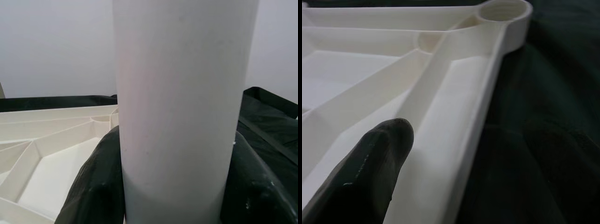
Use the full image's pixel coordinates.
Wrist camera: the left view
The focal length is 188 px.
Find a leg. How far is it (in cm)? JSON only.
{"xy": [181, 93], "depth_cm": 5.1}
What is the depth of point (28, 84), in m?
0.489
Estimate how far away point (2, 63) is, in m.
0.473
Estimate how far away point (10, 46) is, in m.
0.462
